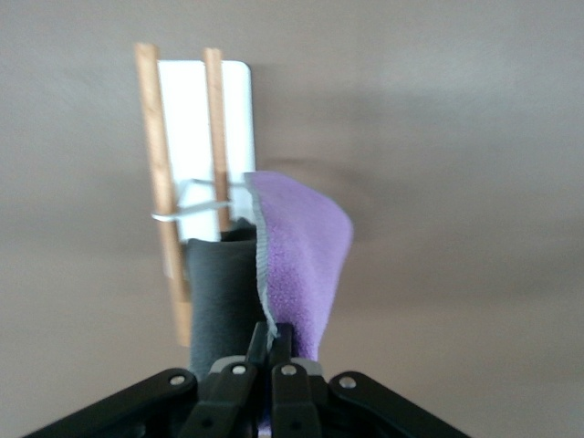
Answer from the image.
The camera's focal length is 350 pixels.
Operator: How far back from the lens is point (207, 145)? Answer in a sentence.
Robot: Point (207, 145) appears at a camera distance of 15.0 inches.
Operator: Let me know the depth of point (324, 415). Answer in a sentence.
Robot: The range from the camera to point (324, 415) is 4.3 inches.
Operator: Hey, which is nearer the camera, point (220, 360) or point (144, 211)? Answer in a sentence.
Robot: Comparing how far point (220, 360) and point (144, 211) are from the camera, the nearer is point (220, 360).
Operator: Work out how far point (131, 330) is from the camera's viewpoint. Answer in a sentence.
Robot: Along the camera's viewing axis, point (131, 330) is 17.5 inches out.
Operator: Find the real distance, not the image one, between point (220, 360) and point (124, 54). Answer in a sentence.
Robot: The direct distance between point (220, 360) and point (124, 54) works out to 13.3 inches.
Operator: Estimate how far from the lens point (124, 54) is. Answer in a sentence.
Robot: The range from the camera to point (124, 54) is 13.6 inches.
